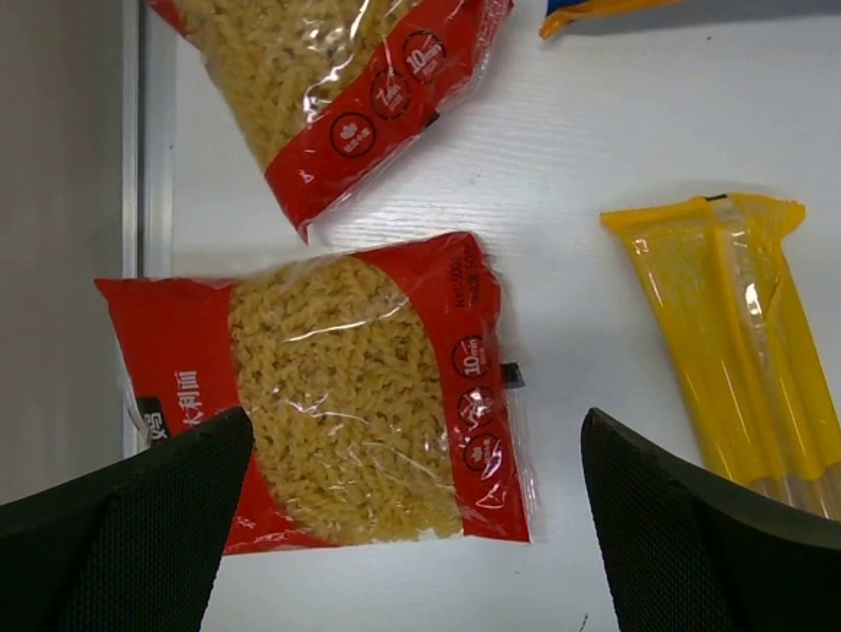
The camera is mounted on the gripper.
[request] Of left or right, which half of the picture contains the yellow packet at column 710, row 261?
[reply] Right
[request] Holding the gripper still, which way must the yellow packet at column 710, row 261 be shifted, left or right as the camera sees it, to end up at the gripper?
[reply] Left
